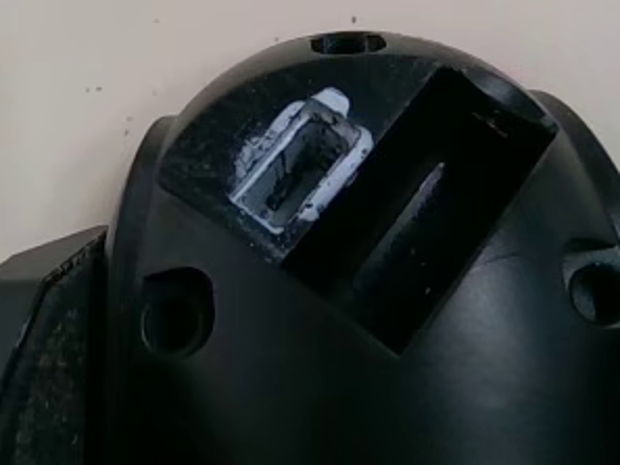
1. point (362,432) further than 60 millimeters from cam
yep
2. point (399,284) further than 200 millimeters from cam
nope
3. point (449,63) further than 50 millimeters from cam
yep
4. point (399,180) further than 50 millimeters from cam
yep
5. point (310,161) further than 40 millimeters from cam
yep
6. point (5,280) further than 50 millimeters from cam
yep
7. What is the direct line distance between point (310,161) and point (362,432)? Use millimetres. A rough figure will do. Digits only.
27
8. Distance of point (51,180) from the lens? Use millimetres. A rough figure will do. Digits only.
105
